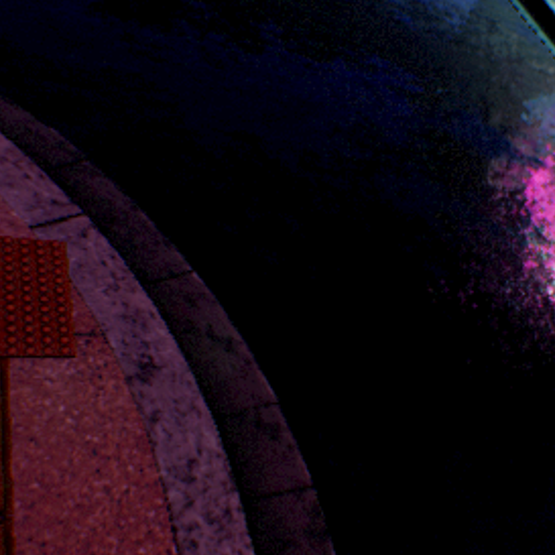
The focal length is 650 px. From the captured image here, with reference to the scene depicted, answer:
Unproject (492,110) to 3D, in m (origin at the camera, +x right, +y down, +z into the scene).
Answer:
(1.92, -1.46, 5.55)

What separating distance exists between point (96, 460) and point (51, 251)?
816mm

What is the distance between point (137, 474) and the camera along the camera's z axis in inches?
79.0

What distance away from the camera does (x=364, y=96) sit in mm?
4721

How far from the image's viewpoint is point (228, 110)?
3.90 meters

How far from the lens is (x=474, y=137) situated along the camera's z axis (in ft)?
16.5

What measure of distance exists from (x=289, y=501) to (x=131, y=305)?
897 millimetres

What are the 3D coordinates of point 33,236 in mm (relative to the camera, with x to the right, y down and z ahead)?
(-826, -135, 2482)

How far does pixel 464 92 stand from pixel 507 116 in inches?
17.7

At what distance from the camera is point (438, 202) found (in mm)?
4146

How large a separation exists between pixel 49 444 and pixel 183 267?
1.10 meters

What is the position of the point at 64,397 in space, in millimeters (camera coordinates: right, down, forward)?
(-623, 370, 2101)

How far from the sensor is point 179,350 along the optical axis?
7.76 feet

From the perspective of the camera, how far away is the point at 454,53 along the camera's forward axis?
607cm

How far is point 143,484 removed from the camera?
6.53 feet

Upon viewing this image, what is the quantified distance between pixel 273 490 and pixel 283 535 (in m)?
0.17

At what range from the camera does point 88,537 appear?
1.84 meters
